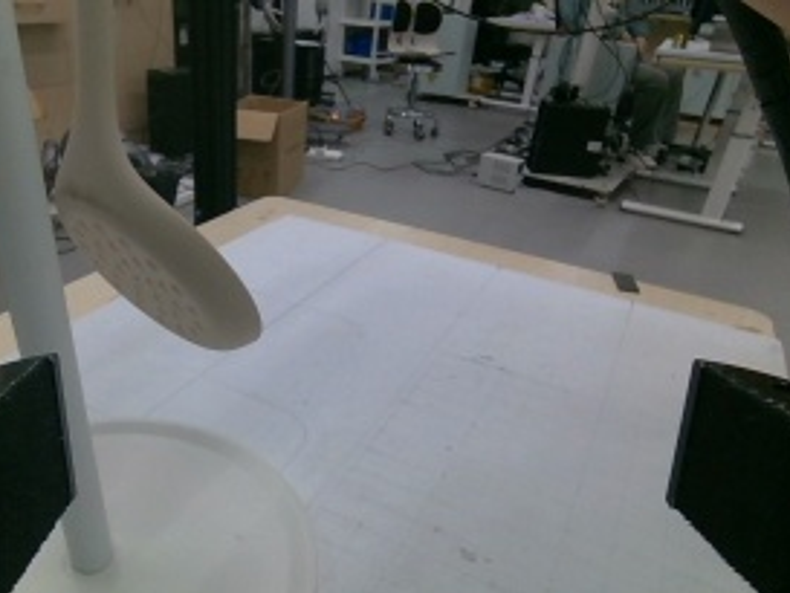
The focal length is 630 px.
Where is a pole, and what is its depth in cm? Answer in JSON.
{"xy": [18, 261], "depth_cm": 20.3}
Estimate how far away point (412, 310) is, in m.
0.549
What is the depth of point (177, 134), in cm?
318.4
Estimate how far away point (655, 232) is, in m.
2.695
